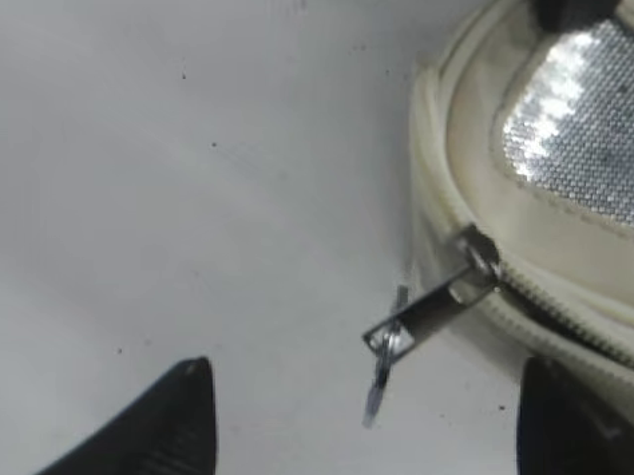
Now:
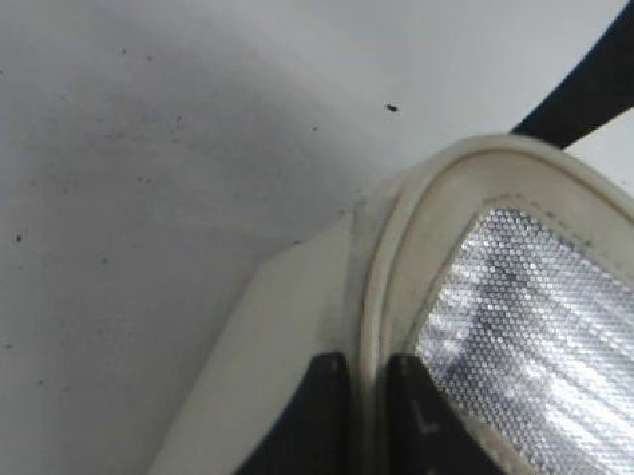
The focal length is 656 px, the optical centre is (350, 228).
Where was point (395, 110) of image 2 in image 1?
out of view
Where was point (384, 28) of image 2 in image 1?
out of view
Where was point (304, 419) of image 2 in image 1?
on the gripper
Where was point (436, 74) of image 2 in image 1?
out of view
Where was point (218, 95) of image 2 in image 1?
out of view
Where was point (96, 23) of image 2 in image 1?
out of view
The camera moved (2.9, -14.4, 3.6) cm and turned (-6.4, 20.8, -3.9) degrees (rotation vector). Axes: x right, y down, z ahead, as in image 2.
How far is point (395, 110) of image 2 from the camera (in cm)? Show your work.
Same point in image 1: out of view, so can't triangulate
Depth by eye ≈ 26.9 cm
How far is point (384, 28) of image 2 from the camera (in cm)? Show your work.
Same point in image 1: out of view, so can't triangulate
Depth by eye ≈ 26.8 cm
